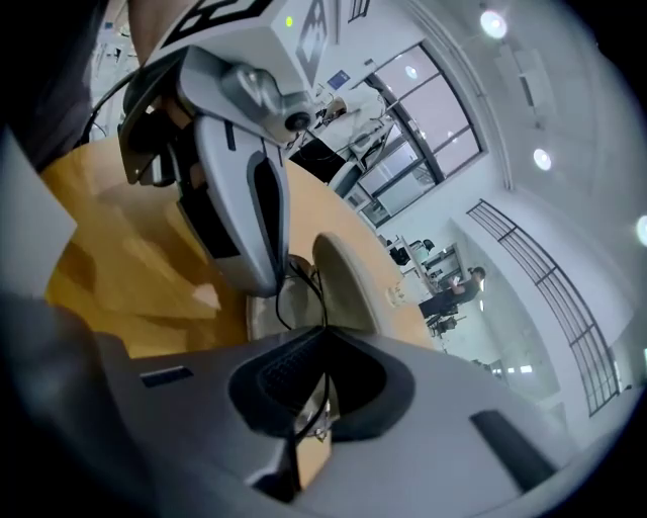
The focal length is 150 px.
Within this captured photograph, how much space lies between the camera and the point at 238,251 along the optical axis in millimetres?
88

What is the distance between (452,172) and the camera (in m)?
3.411

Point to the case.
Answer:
(343, 277)

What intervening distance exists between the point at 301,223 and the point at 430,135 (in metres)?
4.980

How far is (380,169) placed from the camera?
150.13 inches

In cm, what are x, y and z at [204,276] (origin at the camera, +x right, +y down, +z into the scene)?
(-11.1, 2.2, 11.9)

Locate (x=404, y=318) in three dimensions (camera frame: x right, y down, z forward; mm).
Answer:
(234, 190, 397)

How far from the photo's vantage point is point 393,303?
0.354 m

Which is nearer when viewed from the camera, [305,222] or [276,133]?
[276,133]

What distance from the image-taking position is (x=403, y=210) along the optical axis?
414.0 cm

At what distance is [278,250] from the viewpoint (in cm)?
11.5

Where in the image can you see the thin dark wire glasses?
(307, 293)

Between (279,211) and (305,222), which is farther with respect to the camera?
(305,222)

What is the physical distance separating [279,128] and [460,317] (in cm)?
724.6

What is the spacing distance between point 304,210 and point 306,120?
8.45 inches

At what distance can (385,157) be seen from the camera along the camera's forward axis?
358.5 centimetres

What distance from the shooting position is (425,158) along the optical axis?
11.109ft

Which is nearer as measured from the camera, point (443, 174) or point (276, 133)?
point (276, 133)

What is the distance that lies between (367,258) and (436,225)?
5.100 metres
